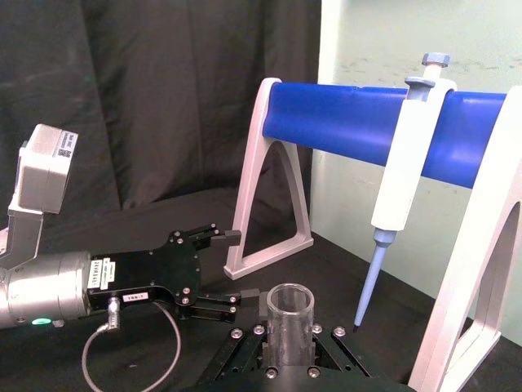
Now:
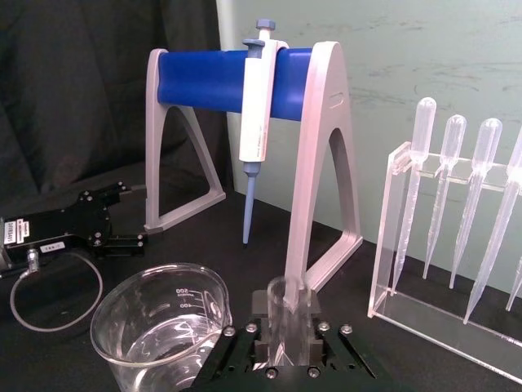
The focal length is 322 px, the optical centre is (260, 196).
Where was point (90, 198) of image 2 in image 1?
[180, 241]
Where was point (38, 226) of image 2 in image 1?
[124, 269]
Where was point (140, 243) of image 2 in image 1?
[233, 309]
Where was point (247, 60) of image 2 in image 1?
[406, 102]
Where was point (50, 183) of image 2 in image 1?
[133, 200]
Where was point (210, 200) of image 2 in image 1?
[296, 245]
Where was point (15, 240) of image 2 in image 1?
[99, 285]
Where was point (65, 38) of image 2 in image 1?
[170, 61]
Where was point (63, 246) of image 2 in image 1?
[146, 296]
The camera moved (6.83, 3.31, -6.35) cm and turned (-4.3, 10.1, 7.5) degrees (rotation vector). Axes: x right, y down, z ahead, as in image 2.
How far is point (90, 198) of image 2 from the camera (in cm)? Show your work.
In image 1: (180, 241)
Lens distortion: small
Corrected for the turn = (180, 241) rotated by (4.3, -10.1, -7.5) degrees = (123, 233)
Parallax in y = 233 - 198 = 35 px
Pixels from centre = 233 - 196 = 37 px
Depth = (focal length * move down - pixels from centre * move ahead) / parallax = (322 * 3.31 - 37 * (-6.35)) / 35 = (1065.82 - (-234.95)) / 35 = 1300.77 / 35 = 37.2 cm
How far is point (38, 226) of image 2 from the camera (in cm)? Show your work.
In image 1: (124, 269)
Lens distortion: small
Corrected for the turn = (124, 269) rotated by (4.3, -10.1, -7.5) degrees = (65, 272)
Parallax in y = 272 - 226 = 46 px
Pixels from centre = 272 - 196 = 76 px
Depth = (focal length * move down - pixels from centre * move ahead) / parallax = (322 * 3.31 - 76 * (-6.35)) / 46 = (1065.82 - (-482.6)) / 46 = 1548.42 / 46 = 33.7 cm
